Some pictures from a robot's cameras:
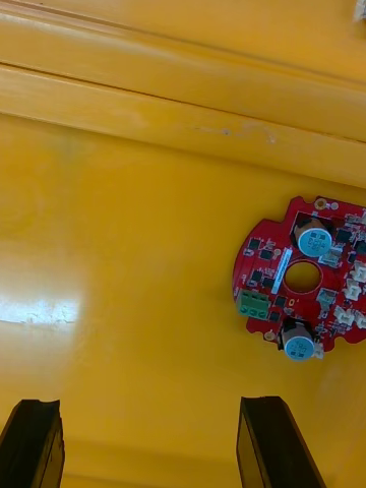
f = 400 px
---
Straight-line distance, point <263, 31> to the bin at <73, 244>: 14.1 centimeters.
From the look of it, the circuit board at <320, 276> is 22.0 centimeters from the camera.
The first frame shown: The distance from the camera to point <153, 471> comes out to 30.0 centimeters.
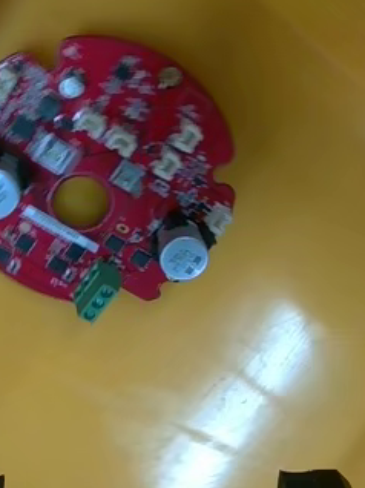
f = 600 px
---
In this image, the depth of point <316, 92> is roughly 21.0 centimeters.
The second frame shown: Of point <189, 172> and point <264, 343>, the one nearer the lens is point <189, 172>.
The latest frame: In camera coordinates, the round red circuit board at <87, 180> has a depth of 19.2 centimeters.
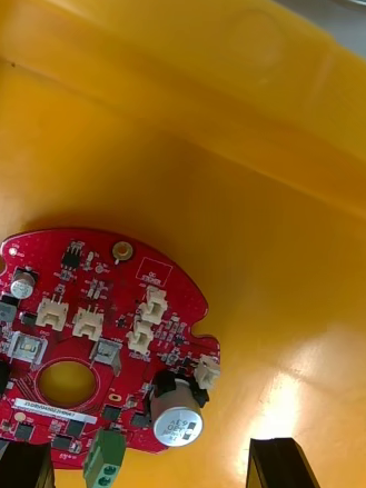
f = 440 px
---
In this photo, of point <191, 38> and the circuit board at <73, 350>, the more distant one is the circuit board at <73, 350>.
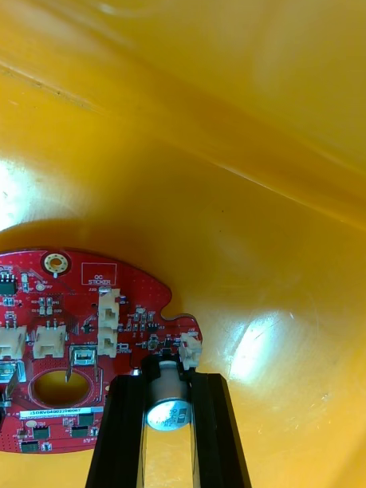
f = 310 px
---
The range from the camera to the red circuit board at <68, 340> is 9.7 centimeters.
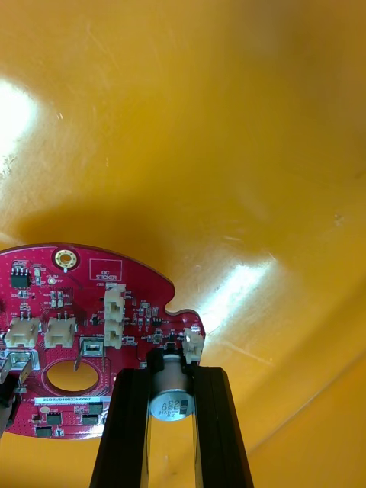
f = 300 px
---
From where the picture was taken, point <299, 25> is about 9.1 centimeters away.
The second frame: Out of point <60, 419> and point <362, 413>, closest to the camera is point <60, 419>.
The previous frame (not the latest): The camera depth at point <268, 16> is 8.8 centimeters.
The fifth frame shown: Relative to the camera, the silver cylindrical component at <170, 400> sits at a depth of 9.4 centimeters.
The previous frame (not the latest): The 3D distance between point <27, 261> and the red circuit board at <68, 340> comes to 2.9 centimeters.
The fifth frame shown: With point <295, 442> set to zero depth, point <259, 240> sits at -4.7 centimeters.
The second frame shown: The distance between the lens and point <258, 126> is 20.9 centimeters.
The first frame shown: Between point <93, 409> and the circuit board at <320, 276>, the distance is 17.1 centimeters.
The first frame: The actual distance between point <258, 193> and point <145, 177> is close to 5.8 centimeters.
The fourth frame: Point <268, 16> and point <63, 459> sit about 17.1 centimeters from each other.
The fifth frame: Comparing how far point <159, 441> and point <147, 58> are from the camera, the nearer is point <147, 58>.
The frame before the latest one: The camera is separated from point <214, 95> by 9.2 centimeters.
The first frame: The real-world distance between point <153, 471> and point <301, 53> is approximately 29.1 centimeters.
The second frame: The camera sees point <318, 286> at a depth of 23.9 centimeters.
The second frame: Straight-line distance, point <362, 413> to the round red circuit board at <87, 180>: 16.1 centimeters.
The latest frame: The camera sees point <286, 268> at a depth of 13.0 centimeters.
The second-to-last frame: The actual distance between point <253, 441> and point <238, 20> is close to 16.4 centimeters.
